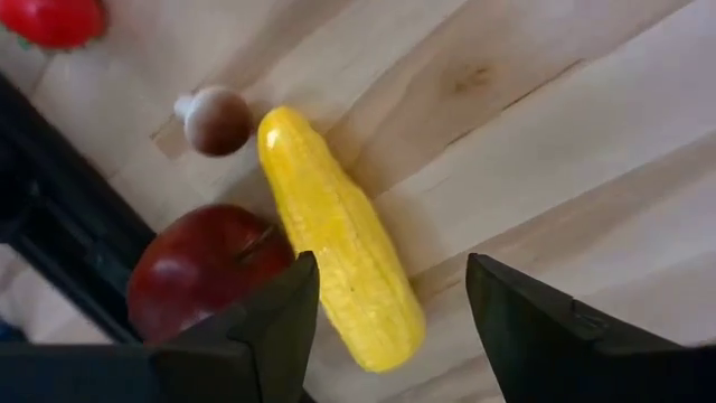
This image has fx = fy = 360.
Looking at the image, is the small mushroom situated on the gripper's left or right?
Left.
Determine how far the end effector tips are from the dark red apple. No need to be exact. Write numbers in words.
Eight centimetres.
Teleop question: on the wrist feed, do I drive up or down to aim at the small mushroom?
Up.
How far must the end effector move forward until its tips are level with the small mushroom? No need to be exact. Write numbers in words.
Five centimetres.
